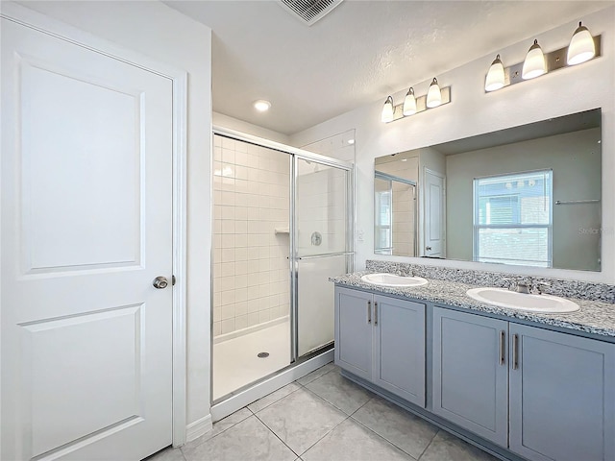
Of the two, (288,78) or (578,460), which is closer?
(578,460)

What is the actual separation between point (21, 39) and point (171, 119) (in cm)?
58

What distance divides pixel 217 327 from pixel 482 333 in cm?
240

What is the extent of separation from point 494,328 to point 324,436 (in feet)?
3.73

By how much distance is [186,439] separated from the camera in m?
1.51

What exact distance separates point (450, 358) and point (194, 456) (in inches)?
59.2

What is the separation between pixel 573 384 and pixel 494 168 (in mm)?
1285

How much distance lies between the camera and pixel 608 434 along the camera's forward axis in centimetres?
109

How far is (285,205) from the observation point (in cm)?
344

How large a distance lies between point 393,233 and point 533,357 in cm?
129

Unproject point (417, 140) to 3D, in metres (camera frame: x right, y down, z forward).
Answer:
(0.91, -0.74, 2.19)

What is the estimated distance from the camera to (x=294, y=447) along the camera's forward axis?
1.49m

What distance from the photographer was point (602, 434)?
1100 millimetres

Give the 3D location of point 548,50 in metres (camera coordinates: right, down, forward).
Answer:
(1.42, -1.06, 1.57)

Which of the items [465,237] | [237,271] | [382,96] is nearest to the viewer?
[465,237]

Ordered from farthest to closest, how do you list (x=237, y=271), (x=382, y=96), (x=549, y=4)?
(x=237, y=271), (x=382, y=96), (x=549, y=4)

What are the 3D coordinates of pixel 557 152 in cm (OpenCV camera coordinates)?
(149, -47, 158)

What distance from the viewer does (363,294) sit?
6.40 ft

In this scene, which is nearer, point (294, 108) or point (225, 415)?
point (225, 415)

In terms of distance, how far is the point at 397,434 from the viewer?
1587 millimetres

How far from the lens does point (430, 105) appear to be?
78.5 inches

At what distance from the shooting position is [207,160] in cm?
159

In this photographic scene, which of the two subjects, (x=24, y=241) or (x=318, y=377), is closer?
(x=24, y=241)
